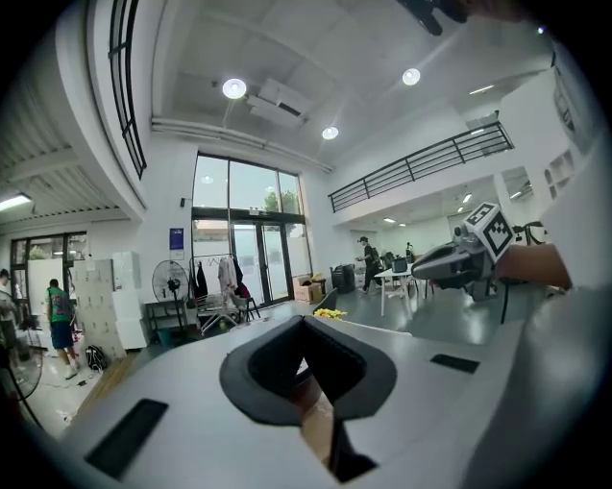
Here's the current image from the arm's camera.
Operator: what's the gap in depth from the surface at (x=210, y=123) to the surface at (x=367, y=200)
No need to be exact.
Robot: ~1.8 m
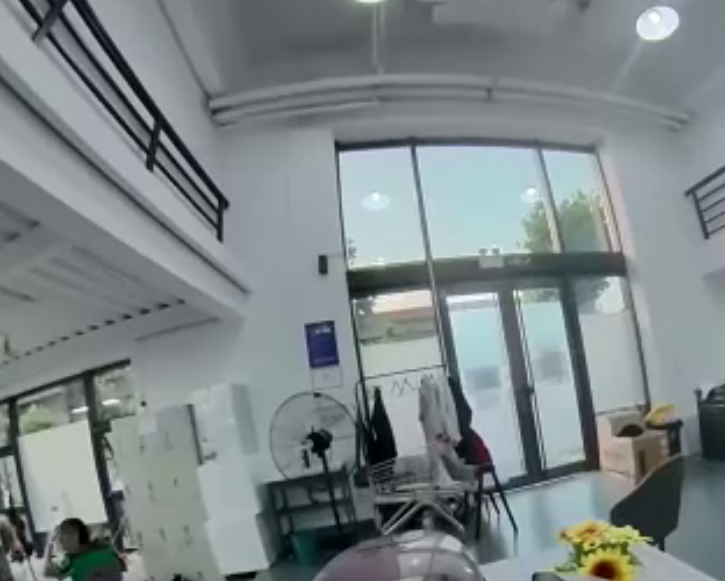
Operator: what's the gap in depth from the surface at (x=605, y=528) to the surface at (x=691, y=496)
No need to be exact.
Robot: ~1.2 m
